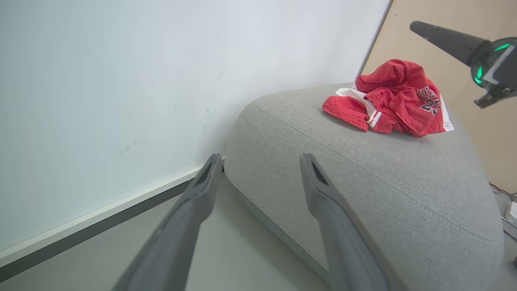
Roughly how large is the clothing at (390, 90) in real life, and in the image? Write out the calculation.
Physical size ≈ 13.8 cm
Edge pixels: (386, 133), (393, 59)
Size in the image = √((393 − 386)² + (133 − 59)²) = 74 px
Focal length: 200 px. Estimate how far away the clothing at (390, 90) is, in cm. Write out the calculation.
Distance = focal length × physical size ÷ size in the image = 200 × 13.8 ÷ 74 = 37.3 cm
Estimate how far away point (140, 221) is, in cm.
47.1
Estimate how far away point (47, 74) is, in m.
0.249
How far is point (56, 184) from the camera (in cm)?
32.3
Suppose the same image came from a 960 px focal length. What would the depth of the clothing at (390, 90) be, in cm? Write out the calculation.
Distance = focal length × physical size ÷ size in the image = 960 × 13.8 ÷ 74 = 179.0 cm
